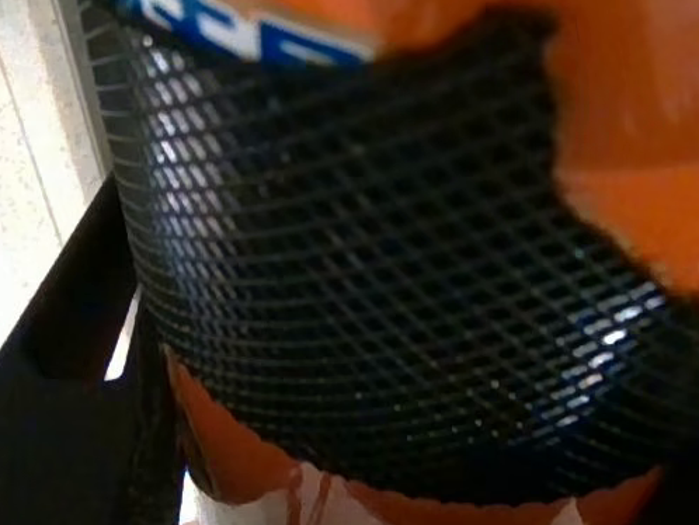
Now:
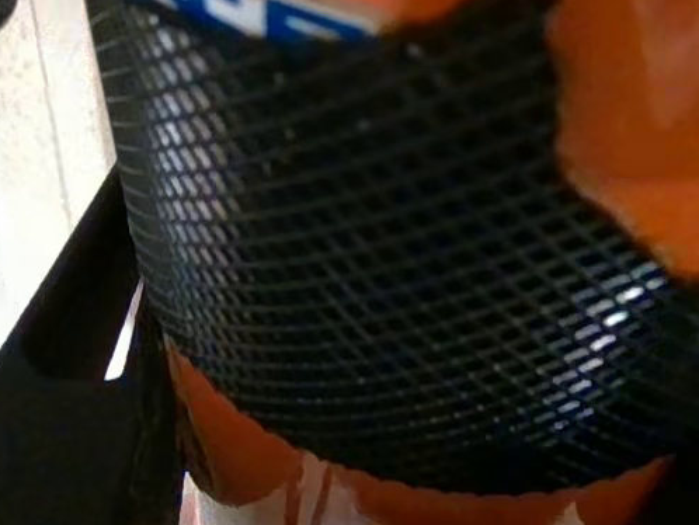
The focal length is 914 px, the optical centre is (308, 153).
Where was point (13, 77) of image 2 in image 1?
out of view
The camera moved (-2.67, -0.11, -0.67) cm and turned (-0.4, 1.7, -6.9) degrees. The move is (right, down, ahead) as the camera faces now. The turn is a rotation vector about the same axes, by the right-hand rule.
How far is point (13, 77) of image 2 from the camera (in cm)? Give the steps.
Match in image 1: out of view, so can't triangulate
Estimated depth ~ 54.0 cm
